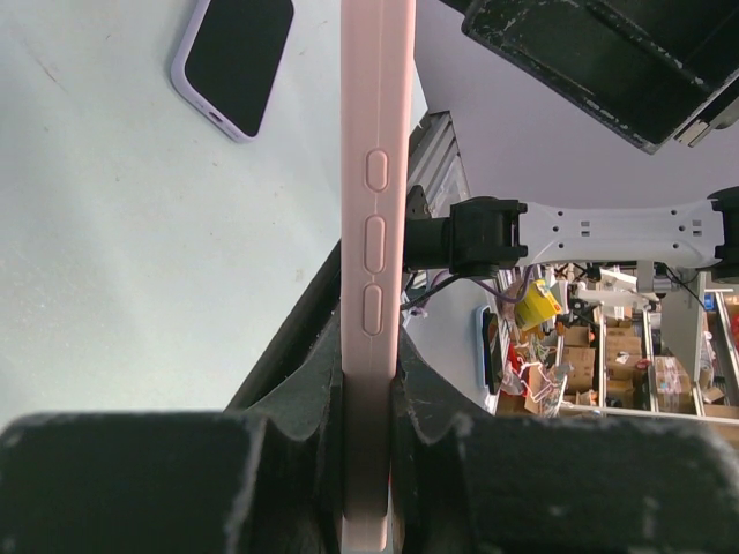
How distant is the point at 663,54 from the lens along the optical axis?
0.469ft

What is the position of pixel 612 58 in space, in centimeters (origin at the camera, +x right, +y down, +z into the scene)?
(7.6, -7.1, 14.3)

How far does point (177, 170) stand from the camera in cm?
29.2

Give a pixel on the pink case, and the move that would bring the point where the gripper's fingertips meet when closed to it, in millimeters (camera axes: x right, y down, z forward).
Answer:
(375, 230), offset (2, -27, -64)

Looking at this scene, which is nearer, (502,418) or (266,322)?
(502,418)

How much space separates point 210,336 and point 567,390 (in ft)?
14.12

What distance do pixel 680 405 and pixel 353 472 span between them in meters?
4.67

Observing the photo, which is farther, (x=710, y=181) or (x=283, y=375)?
(x=710, y=181)

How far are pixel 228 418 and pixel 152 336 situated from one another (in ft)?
0.87

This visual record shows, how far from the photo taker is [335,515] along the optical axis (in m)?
0.09

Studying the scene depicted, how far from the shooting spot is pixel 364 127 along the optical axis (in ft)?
0.26

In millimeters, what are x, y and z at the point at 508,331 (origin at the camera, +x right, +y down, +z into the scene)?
(323, 123, 1077)

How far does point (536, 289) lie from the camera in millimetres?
987

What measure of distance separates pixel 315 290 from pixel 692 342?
955 millimetres

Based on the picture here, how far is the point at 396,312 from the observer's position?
0.09 meters

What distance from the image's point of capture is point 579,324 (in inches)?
162.80

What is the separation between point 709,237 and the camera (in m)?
0.44

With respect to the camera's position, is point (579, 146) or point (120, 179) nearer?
point (120, 179)
